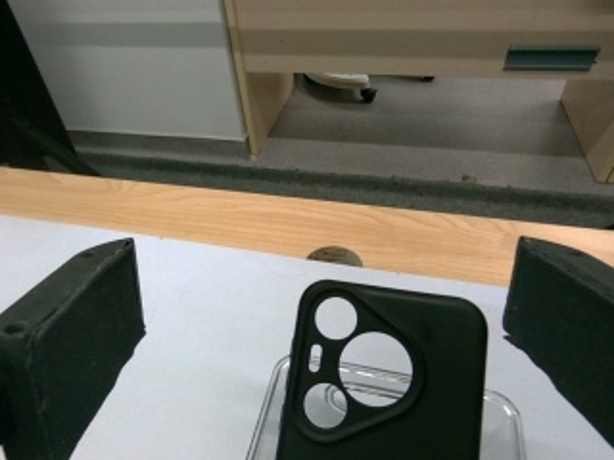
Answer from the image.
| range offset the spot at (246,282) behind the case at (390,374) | 0.138 m |
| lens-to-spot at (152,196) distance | 0.436 m |
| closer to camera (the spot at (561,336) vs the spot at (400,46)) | The spot at (561,336) |
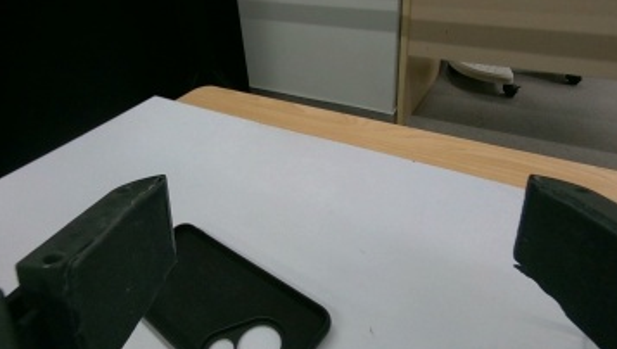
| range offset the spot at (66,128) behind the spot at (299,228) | 0.937 m |
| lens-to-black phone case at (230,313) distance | 0.266 m |
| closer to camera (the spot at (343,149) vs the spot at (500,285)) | The spot at (500,285) |
